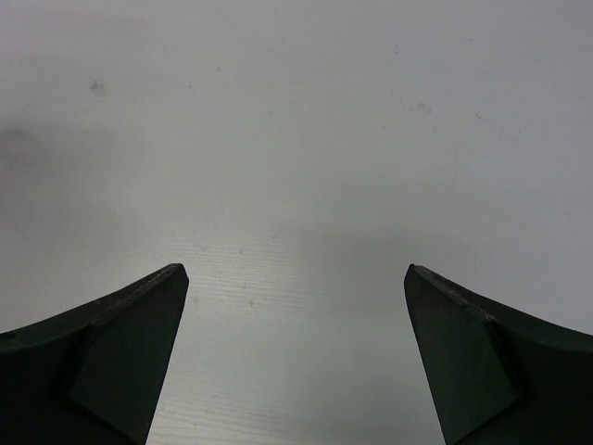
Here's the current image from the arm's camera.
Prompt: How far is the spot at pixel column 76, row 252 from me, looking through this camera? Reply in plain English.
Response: It's 35.9 cm away.

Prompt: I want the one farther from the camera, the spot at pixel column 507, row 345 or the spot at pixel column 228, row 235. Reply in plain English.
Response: That's the spot at pixel column 228, row 235.

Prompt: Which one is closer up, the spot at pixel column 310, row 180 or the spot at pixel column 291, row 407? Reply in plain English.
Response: The spot at pixel column 291, row 407 is the nearer one.

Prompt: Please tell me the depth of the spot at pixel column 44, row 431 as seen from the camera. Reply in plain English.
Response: 7.1 cm.

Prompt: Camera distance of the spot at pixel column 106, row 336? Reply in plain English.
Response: I'd estimate 8.9 cm.

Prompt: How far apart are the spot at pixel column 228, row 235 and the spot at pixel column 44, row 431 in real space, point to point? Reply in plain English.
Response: They're about 29.6 cm apart.

